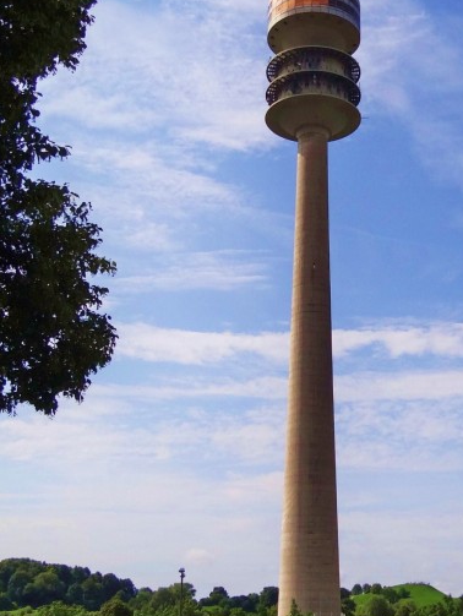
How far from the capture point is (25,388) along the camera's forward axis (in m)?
10.2

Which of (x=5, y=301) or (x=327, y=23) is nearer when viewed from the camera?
(x=5, y=301)

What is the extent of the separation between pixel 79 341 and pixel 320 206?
60.1 metres

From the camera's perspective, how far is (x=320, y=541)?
63747 mm

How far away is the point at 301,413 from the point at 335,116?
77.4 feet

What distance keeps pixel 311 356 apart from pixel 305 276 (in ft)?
18.9

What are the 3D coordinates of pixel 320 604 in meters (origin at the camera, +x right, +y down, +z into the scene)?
(5.75, 19.07, 62.92)

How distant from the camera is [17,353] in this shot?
1008 cm

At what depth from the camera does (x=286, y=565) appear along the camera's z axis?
64.6 m

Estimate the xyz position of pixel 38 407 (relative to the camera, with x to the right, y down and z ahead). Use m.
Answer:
(-1.99, 1.03, 10.36)

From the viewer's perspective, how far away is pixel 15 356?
10.1 metres

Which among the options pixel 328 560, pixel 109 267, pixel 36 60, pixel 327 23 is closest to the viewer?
pixel 36 60

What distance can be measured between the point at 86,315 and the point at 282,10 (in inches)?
2774

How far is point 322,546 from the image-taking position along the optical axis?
6377cm

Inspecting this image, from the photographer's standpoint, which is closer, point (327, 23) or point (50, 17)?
point (50, 17)

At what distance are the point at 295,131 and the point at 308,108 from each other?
247cm

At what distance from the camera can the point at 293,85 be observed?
73.7 m

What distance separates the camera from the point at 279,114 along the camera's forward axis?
74.9m

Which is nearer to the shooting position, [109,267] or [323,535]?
[109,267]

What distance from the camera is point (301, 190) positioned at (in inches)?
2770

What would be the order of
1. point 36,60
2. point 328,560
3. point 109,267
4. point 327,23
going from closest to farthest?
point 36,60 < point 109,267 < point 328,560 < point 327,23

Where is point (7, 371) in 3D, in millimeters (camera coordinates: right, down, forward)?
(-2241, 641, 10104)

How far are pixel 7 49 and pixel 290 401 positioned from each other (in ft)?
191
